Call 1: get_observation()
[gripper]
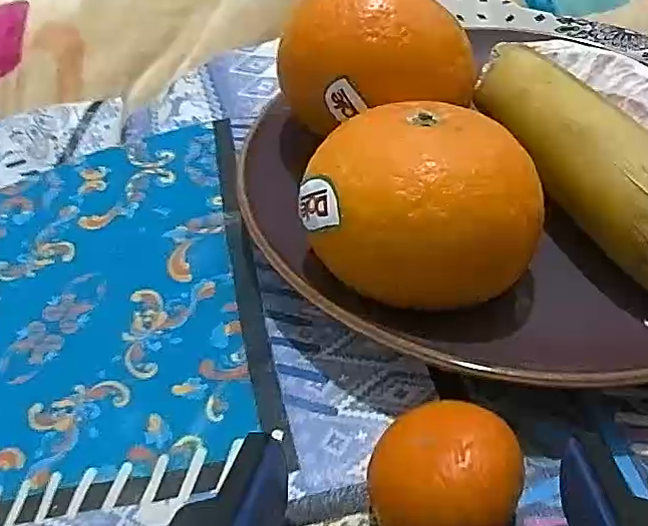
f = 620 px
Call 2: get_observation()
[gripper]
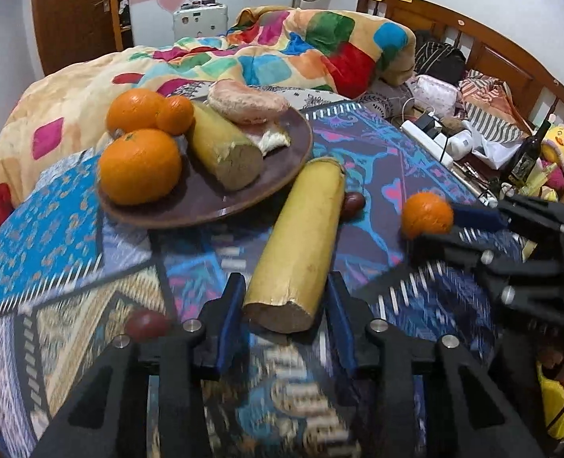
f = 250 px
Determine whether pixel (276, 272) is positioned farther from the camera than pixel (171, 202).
no
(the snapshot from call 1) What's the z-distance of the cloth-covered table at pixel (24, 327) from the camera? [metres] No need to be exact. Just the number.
0.18
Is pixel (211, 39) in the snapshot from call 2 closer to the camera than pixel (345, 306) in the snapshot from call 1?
no
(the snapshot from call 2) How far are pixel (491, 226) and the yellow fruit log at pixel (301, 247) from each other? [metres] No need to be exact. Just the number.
0.14
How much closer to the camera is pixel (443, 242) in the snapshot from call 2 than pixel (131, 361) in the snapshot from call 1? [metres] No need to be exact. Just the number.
0.05
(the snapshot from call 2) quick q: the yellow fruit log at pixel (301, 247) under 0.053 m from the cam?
no
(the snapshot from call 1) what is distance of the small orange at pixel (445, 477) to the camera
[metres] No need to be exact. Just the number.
0.11
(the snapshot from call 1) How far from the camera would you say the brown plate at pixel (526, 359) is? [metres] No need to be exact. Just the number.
0.14
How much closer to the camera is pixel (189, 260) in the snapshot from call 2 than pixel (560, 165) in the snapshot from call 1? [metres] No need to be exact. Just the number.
0.03
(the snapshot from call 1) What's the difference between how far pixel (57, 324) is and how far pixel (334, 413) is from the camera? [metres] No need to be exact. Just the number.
0.03
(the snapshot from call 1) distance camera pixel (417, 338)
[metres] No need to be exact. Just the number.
0.14
